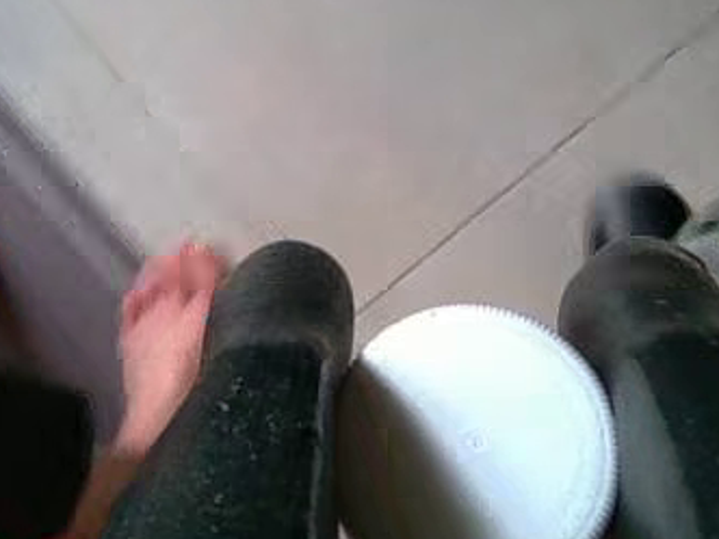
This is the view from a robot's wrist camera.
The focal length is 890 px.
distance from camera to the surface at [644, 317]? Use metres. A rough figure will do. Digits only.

0.08

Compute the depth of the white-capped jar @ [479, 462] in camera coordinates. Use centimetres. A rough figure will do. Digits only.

8

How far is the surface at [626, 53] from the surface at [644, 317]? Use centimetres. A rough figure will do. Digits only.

55

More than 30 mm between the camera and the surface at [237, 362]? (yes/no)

yes

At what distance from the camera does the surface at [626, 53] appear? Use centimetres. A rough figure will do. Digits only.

58

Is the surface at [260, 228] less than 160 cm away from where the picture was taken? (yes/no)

yes

